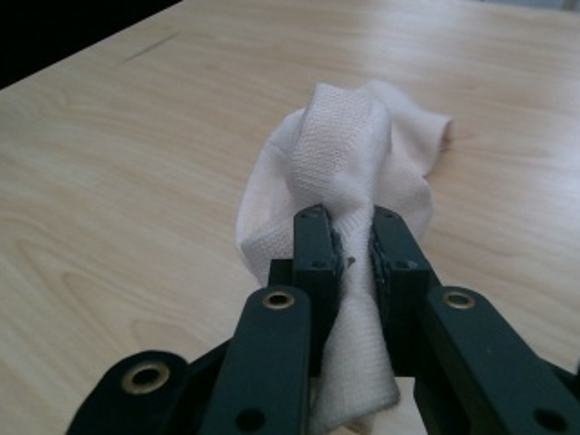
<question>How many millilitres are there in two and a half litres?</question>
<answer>There are 2,500 millilitres in two and a half litres.</answer>
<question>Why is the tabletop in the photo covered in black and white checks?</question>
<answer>The tabletop is not checked; it has a light wood-grain surface.</answer>
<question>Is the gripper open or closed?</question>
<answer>The gripper is closed on the fabric, with its jaws pinching the material between them.</answer>
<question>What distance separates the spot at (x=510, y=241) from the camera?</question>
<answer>20.3 centimeters</answer>
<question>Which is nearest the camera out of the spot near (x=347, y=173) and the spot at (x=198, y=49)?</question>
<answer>the spot near (x=347, y=173)</answer>
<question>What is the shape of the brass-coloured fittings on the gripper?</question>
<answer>The brass-coloured fittings are ring-shaped.</answer>
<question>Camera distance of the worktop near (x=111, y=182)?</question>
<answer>28.0 centimeters</answer>
